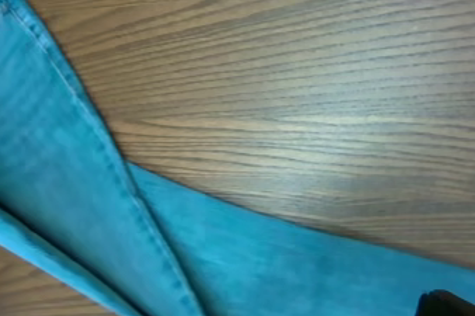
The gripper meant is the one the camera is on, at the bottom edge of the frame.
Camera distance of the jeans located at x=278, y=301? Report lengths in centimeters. ~42.6 centimeters
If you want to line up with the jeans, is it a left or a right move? Right
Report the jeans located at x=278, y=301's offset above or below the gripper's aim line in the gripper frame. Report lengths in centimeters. Down by 23.7 centimeters
